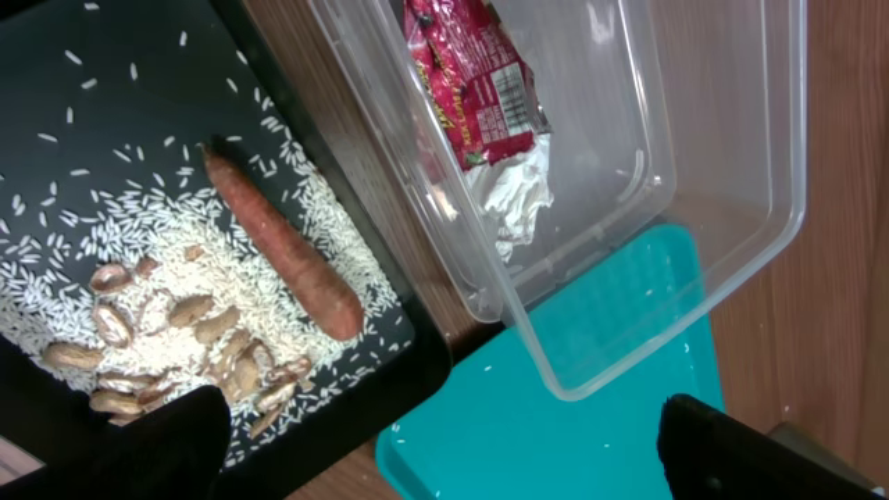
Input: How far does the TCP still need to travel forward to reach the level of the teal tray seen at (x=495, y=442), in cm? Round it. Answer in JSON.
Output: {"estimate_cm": 20}
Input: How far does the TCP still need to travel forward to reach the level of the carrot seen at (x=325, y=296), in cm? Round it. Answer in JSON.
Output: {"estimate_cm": 14}
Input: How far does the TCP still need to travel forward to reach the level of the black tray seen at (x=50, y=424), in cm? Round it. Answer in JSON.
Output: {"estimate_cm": 9}
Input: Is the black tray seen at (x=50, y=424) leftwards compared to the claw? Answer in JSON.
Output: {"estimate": true}
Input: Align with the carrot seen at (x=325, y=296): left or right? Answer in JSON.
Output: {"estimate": "left"}
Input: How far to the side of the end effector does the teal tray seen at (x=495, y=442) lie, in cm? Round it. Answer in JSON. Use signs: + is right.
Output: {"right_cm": 4}
